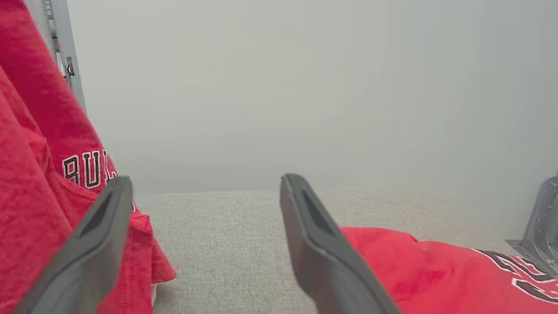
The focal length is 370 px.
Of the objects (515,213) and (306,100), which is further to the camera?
(515,213)

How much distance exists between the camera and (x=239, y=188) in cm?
75.2

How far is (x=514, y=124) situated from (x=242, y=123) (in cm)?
50.9

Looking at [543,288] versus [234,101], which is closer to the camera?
[543,288]

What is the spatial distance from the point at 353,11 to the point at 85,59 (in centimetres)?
46.8

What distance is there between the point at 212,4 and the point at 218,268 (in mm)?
458

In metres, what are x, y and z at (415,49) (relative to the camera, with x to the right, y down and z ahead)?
(0.231, -0.186, 0.693)

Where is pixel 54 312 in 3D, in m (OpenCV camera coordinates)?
(-0.038, 0.027, 0.057)

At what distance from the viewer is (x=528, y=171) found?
2.732 ft

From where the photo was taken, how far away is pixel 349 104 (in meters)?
0.72

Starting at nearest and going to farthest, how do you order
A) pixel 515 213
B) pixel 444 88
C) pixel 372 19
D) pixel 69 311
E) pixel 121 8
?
pixel 69 311 → pixel 121 8 → pixel 372 19 → pixel 444 88 → pixel 515 213

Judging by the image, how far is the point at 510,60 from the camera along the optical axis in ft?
2.39

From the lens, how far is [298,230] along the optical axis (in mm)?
87

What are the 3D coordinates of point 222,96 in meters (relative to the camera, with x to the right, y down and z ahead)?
(-0.103, -0.111, 0.670)

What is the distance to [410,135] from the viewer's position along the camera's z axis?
0.76m

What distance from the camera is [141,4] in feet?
1.90

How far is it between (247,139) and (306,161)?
4.97 inches

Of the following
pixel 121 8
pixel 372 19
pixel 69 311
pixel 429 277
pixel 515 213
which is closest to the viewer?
pixel 69 311

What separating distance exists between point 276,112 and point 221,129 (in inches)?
4.24

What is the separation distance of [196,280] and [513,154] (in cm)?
73.5

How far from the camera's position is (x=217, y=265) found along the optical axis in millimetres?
315

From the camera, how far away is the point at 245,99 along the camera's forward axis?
0.68m

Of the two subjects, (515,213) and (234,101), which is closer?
(234,101)
